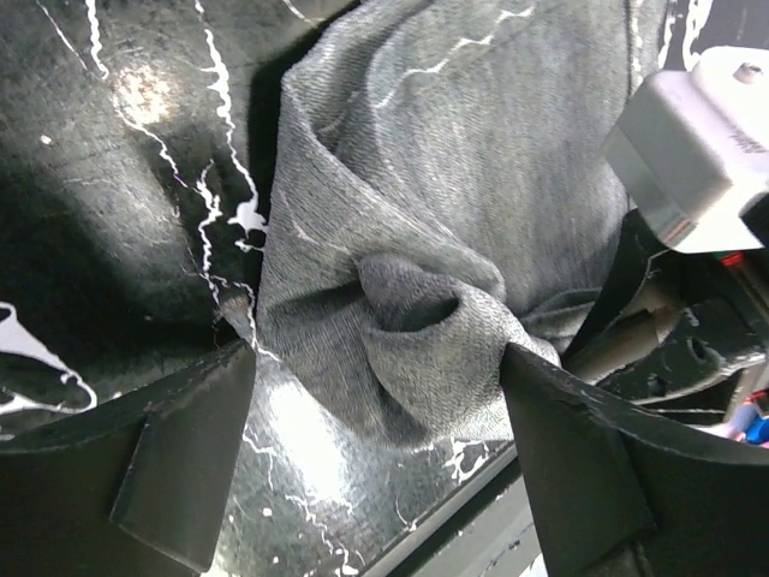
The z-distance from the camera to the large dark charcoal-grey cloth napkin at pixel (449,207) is 18 centimeters.
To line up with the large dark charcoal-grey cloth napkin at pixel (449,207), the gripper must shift right.
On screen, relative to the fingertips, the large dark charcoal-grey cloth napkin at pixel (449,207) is higher.
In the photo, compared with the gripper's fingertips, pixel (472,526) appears lower.
